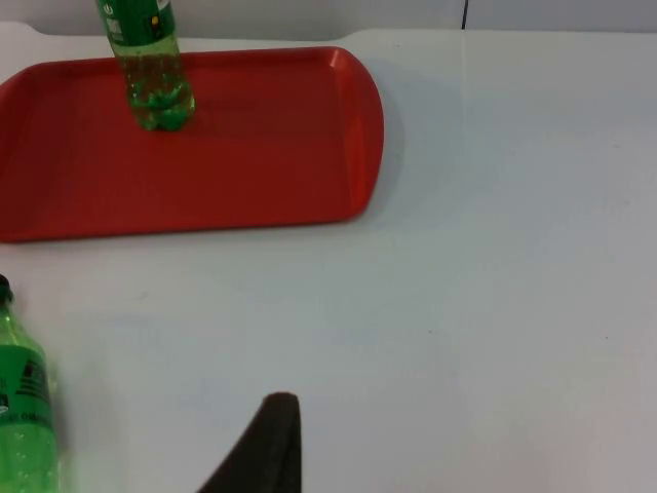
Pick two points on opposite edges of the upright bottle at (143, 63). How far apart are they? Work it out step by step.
Actual size ~ 5.4 cm
Opposite edges: (121, 69), (180, 54)
Size in the image = sqrt((180 - 121)**2 + (69 - 54)**2) = 61 px
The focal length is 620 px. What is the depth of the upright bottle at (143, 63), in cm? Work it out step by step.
Depth = focal length * actual size / size in the image = 620 * 5.4 / 61 = 54.9 cm
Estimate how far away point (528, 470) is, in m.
0.393
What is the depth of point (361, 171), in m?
0.556
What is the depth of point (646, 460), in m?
0.395
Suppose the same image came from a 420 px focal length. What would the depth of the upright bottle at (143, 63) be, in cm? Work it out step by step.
Depth = focal length * actual size / size in the image = 420 * 5.4 / 61 = 37.2 cm
